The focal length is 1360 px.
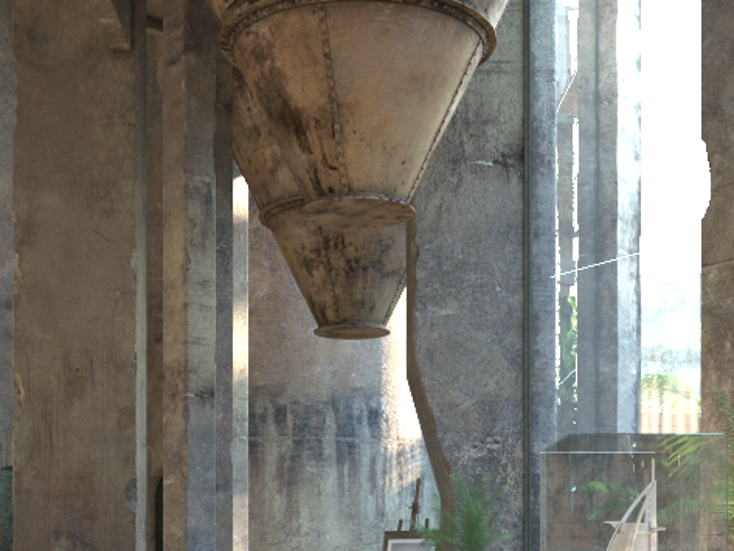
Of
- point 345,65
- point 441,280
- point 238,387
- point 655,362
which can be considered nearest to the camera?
point 345,65

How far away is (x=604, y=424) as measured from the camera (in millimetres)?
26425

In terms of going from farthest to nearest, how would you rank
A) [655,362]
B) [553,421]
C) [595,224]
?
[595,224] → [655,362] → [553,421]

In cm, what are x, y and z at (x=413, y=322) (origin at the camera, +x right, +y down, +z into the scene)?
(40, 40, 1179)

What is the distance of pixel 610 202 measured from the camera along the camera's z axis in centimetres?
2853

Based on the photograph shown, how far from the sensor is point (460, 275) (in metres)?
11.9

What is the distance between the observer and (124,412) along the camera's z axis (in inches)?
475

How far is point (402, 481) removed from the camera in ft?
62.1

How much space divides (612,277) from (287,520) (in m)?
11.4

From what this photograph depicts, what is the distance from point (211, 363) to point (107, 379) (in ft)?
4.02

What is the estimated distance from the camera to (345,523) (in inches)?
723

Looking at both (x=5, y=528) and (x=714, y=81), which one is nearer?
(x=714, y=81)

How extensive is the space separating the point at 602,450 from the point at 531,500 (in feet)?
121

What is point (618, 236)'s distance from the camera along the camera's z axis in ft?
91.3

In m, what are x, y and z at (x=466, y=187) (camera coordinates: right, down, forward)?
(0.84, -0.72, 12.04)

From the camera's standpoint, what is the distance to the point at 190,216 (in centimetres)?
1155

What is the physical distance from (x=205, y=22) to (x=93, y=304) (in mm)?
2549

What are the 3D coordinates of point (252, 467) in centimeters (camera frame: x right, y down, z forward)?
(-156, 257, 1843)

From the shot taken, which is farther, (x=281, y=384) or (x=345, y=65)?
(x=281, y=384)

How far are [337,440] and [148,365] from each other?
3069 millimetres

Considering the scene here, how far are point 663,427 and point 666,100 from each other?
504 inches

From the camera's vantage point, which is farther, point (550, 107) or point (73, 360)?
point (550, 107)

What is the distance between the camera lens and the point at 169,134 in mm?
11817
